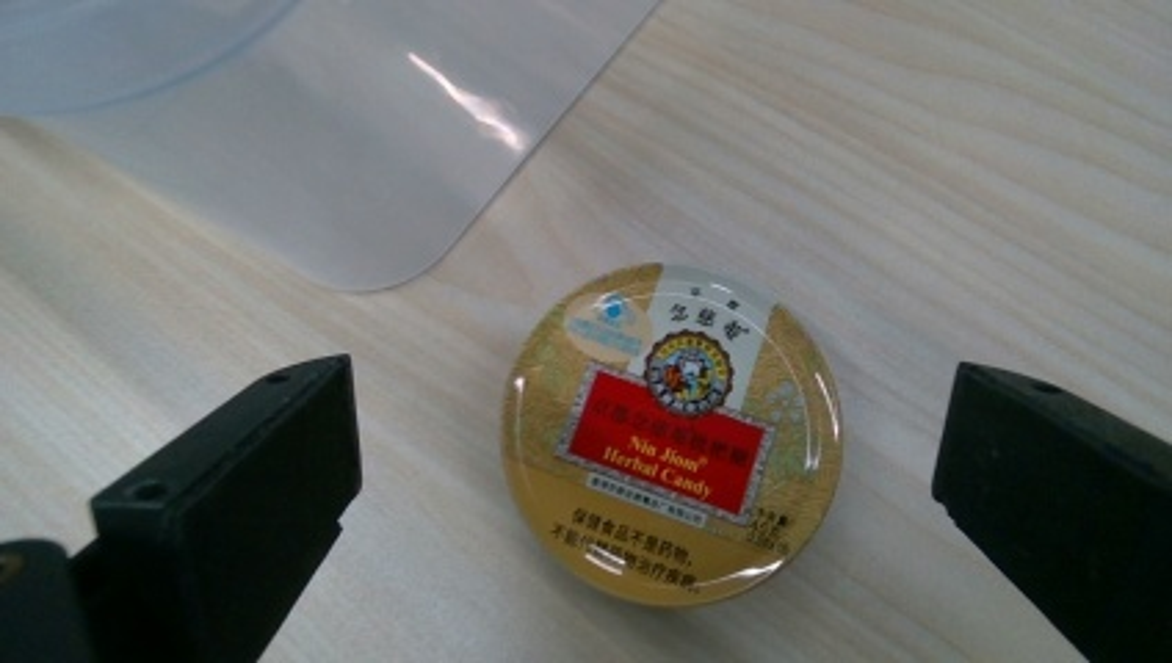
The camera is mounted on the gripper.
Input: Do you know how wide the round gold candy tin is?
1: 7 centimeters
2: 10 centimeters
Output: 1
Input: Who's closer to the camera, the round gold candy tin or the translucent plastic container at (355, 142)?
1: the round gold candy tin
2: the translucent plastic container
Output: 1
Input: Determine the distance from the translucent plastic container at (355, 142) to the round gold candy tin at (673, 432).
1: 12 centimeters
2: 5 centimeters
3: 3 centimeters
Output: 1
